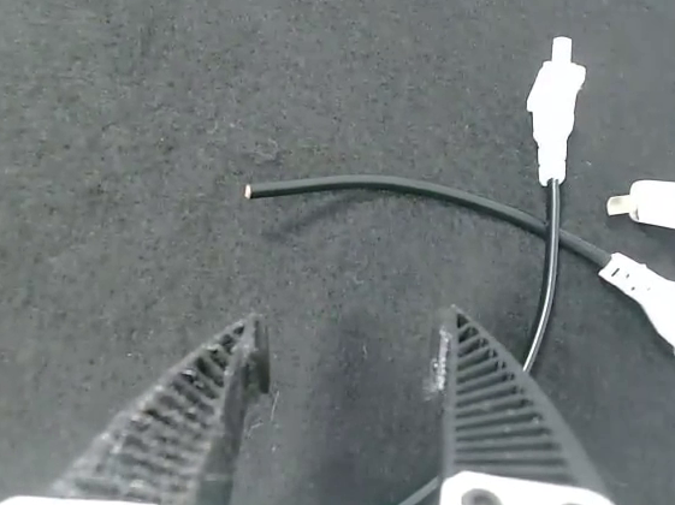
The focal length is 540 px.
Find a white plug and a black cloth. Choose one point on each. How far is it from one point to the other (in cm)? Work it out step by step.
White plug: pixel (560, 78), depth: about 19.3 cm
Black cloth: pixel (111, 108), depth: about 18.9 cm
Gap in the image plane: about 15.6 cm
Depth gap = 19.3 - 18.9 = 0.4 cm
Total distance = sqrt(gap in the image plane^2 + depth gap^2) = sqrt(15.6^2 + 0.4^2) = 15.6 cm
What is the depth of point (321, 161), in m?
0.19
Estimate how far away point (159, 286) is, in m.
0.17
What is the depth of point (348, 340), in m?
0.17
